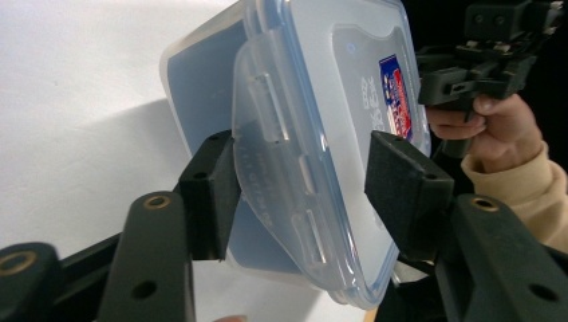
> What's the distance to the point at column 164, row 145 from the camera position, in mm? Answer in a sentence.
The point at column 164, row 145 lies at roughly 139 mm from the camera.
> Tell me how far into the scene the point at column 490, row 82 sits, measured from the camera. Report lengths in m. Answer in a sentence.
The camera sees the point at column 490, row 82 at a depth of 0.215 m.
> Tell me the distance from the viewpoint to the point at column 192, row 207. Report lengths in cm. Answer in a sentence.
The z-distance from the camera to the point at column 192, row 207 is 7.4 cm.
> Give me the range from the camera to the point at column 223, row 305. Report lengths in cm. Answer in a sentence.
The distance between the lens and the point at column 223, row 305 is 13.1 cm.
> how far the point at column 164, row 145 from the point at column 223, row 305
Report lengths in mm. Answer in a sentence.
The distance of the point at column 164, row 145 from the point at column 223, row 305 is about 79 mm.
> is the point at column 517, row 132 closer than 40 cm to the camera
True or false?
True.
